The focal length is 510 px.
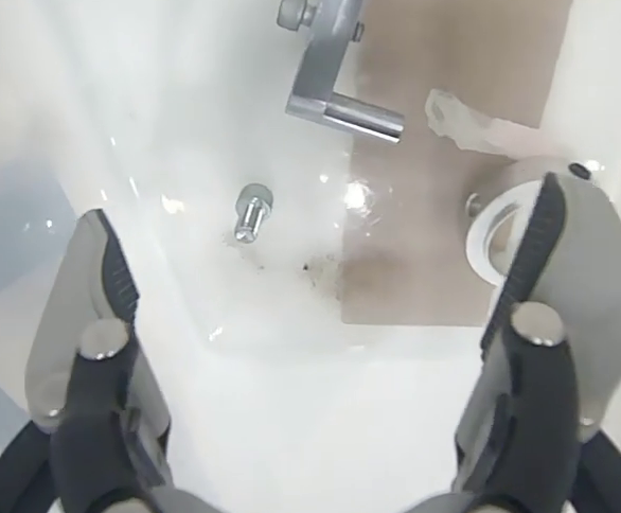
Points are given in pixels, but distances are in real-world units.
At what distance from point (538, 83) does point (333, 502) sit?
295 mm

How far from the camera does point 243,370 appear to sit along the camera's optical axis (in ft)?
0.822

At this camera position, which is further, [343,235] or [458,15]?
[343,235]

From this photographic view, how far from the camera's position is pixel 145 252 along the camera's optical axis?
196mm

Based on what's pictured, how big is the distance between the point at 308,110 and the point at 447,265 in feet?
0.310

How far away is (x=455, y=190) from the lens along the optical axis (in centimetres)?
17.6

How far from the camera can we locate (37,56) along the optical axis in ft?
0.466

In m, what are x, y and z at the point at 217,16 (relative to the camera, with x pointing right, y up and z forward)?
(-0.024, 0.068, 0.135)

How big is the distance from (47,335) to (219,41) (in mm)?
92

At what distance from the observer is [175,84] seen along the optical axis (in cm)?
14.9

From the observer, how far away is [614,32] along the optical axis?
0.449 feet

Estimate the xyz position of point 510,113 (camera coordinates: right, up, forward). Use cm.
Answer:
(6.5, 4.5, 15.6)

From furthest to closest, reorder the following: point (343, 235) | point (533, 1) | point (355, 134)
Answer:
point (343, 235) → point (355, 134) → point (533, 1)

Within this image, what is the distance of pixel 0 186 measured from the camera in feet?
0.568

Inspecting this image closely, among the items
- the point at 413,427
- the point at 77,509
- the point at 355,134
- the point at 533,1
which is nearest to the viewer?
the point at 77,509

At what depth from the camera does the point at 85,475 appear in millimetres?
73

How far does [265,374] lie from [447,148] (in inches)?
5.64

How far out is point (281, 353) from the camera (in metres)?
0.240

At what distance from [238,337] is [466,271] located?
102 millimetres

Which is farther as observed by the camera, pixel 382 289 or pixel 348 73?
pixel 382 289

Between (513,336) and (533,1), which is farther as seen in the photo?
(533,1)

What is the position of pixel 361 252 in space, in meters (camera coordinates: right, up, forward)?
(0.023, 0.003, 0.195)

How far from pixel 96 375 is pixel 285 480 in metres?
0.270
